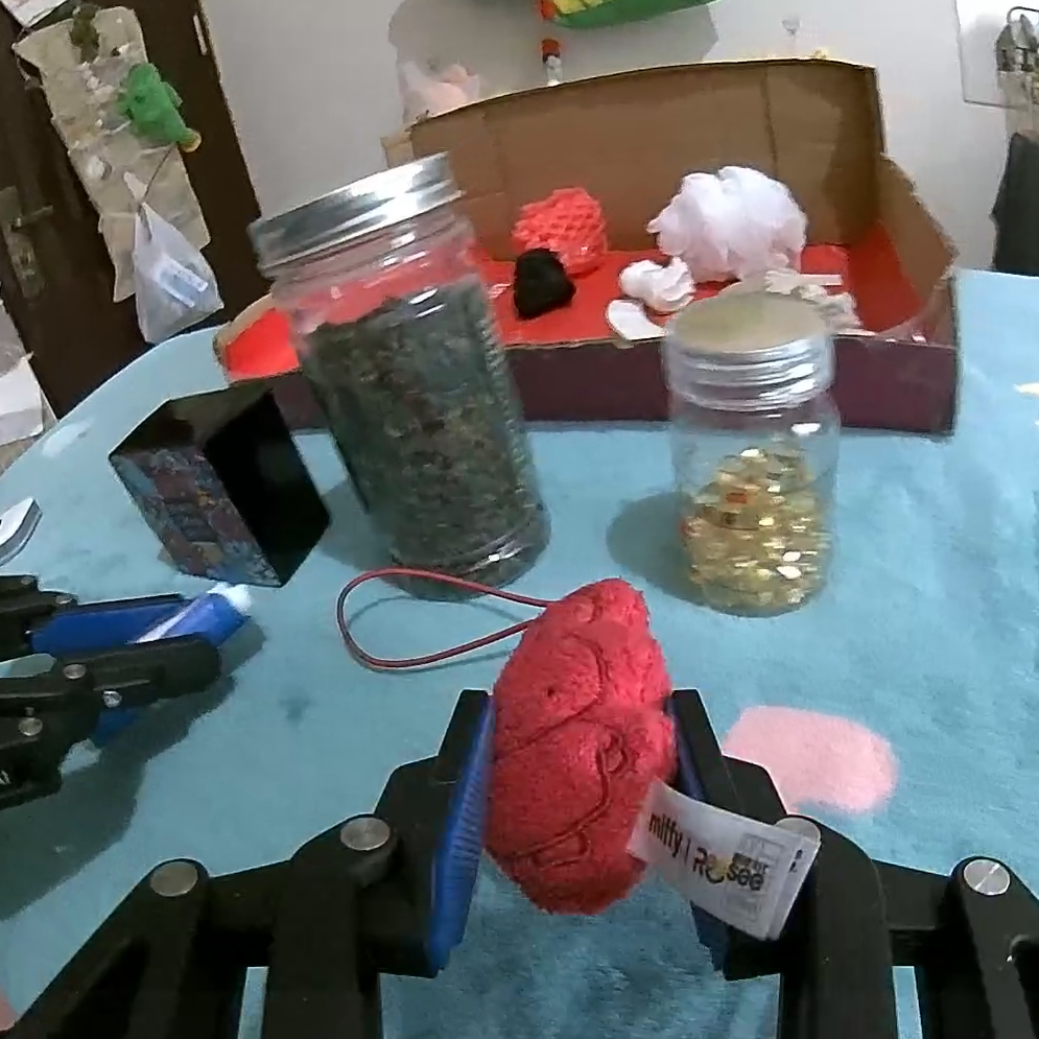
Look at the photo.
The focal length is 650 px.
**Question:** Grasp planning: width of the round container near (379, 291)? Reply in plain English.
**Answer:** Something like 2.1 inches.

